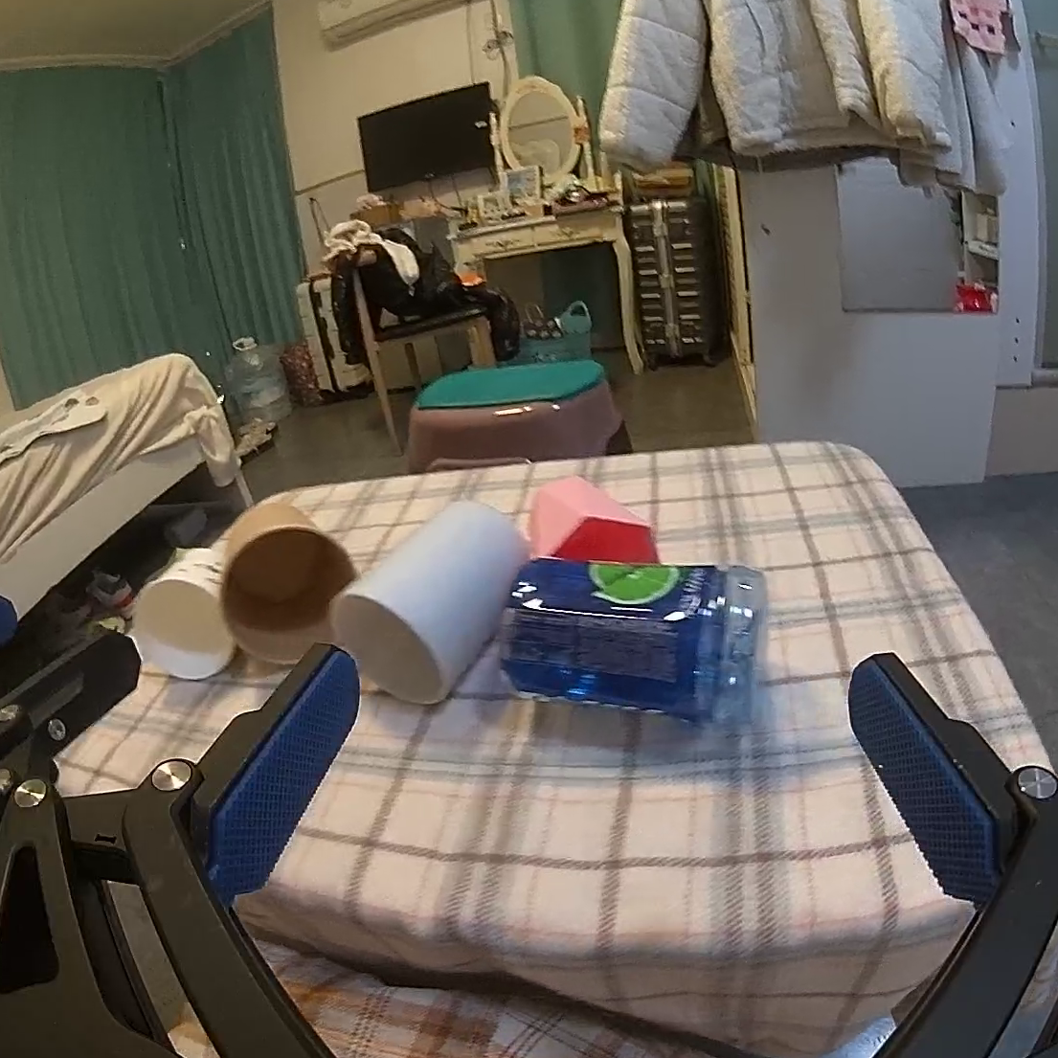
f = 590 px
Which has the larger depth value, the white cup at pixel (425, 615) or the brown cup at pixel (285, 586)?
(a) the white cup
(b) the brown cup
b
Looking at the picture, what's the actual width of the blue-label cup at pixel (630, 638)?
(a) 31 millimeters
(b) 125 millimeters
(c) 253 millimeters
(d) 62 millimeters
d
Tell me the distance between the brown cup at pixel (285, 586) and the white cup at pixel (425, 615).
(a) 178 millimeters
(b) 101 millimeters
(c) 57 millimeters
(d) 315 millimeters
a
